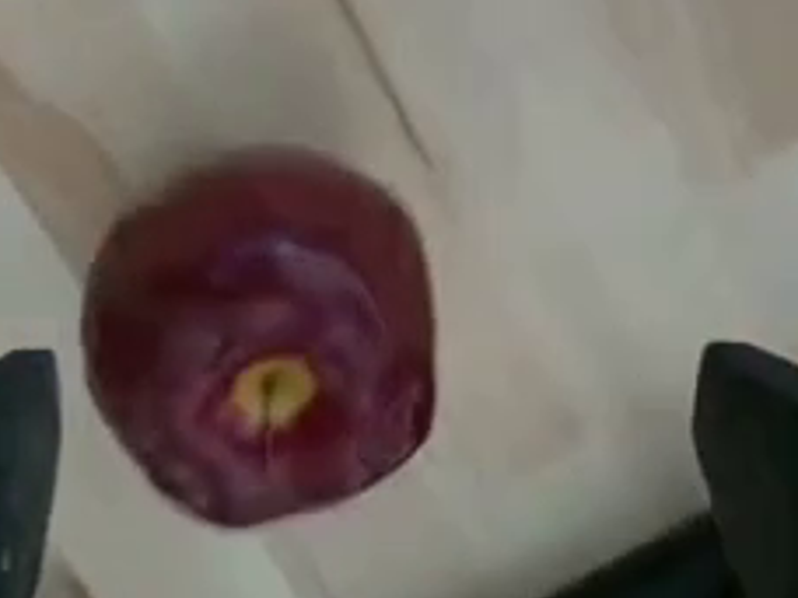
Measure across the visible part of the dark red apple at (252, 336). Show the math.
Physical span ≈ 6.1 cm
Endpoints: (90, 377), (430, 292)
Apparent span = √((430 − 90)² + (377 − 292)²) = 350 px
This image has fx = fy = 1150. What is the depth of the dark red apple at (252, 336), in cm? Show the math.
Depth = focal length × physical span / apparent span = 1150 × 6.1 / 350 = 20.0 cm
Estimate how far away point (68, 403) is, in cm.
27.2
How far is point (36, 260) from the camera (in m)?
0.26
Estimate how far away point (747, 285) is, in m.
0.28
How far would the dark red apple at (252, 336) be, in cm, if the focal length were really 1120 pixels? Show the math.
Depth = focal length × physical span / apparent span = 1120 × 6.1 / 350 = 19.5 cm
